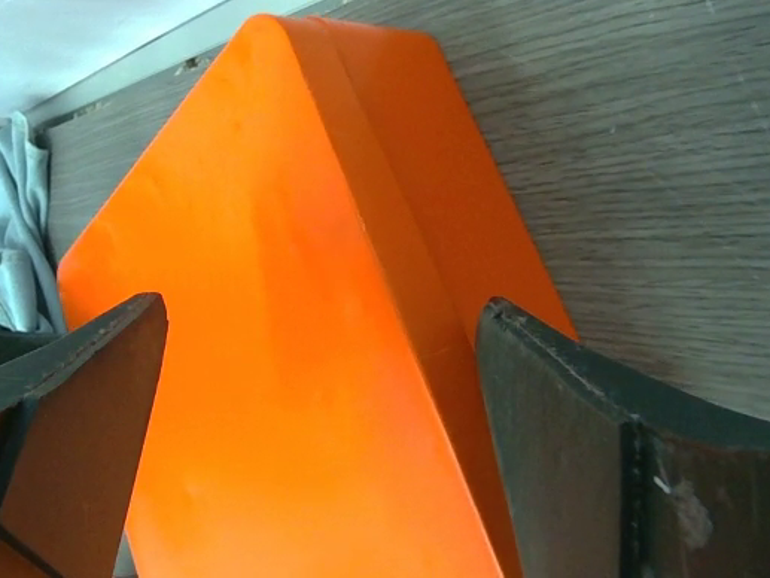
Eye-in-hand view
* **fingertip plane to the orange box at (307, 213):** 2.9cm
